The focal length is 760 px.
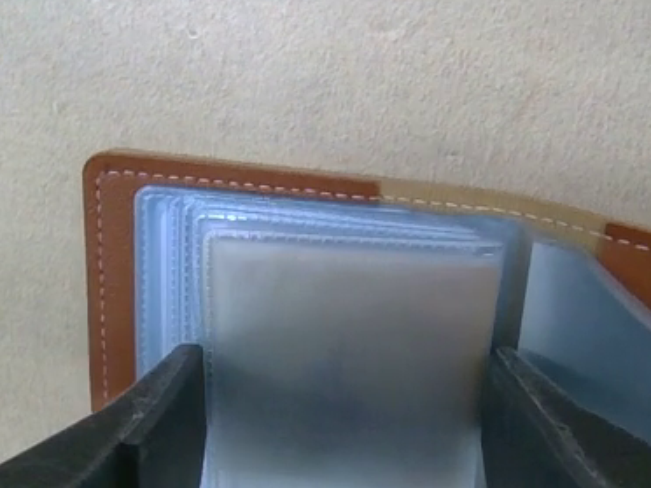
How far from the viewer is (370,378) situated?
0.479ft

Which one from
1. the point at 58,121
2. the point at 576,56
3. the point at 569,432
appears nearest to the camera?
the point at 569,432

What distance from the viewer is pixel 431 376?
0.144 meters

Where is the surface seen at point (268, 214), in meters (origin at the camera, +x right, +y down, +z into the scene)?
(-0.011, -0.005, 0.146)

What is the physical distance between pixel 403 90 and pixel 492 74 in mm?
16

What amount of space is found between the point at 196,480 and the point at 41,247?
6.2 cm

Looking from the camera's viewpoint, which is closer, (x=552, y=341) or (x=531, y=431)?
(x=531, y=431)

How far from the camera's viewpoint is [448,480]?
0.493ft

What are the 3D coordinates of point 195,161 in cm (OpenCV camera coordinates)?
(-2.5, -1.6, 15.0)

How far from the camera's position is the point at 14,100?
0.500 feet

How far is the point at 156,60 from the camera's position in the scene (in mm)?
145

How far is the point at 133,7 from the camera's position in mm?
143

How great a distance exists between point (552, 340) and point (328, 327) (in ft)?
0.142

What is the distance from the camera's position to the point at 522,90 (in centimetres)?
13.5

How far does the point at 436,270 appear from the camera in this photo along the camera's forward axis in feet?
0.454

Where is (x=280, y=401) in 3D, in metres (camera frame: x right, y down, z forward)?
(-0.009, 0.031, 0.149)

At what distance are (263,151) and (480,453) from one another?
7.3 centimetres

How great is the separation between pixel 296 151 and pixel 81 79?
0.143 ft

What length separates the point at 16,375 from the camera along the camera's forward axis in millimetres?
175

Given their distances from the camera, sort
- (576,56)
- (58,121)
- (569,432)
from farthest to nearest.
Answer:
(58,121)
(576,56)
(569,432)

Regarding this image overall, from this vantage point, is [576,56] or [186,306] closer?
[576,56]

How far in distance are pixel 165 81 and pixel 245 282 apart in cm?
4.1
